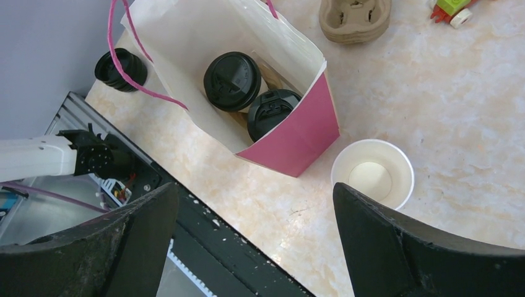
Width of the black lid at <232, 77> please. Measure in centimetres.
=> 8.7 cm.
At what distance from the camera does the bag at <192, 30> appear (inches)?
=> 14.0 in.
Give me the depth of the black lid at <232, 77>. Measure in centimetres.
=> 39.0 cm.
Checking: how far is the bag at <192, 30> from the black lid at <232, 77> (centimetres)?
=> 8.1 cm.
